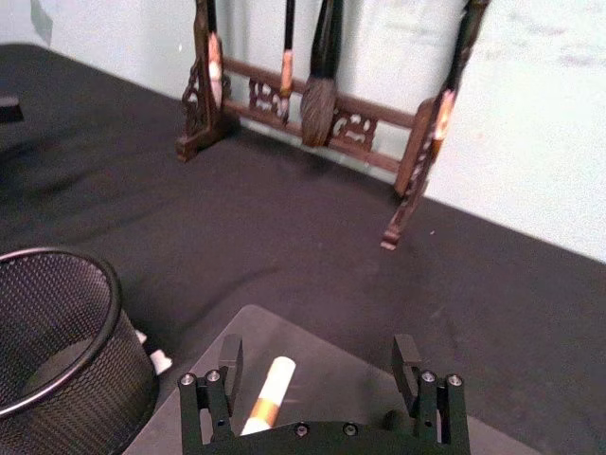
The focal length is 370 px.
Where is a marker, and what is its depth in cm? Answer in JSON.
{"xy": [267, 396], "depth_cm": 22.6}
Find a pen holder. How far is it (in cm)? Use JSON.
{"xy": [60, 327], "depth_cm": 23.4}
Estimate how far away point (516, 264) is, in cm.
33.6
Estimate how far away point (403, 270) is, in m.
0.325
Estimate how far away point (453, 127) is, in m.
0.351
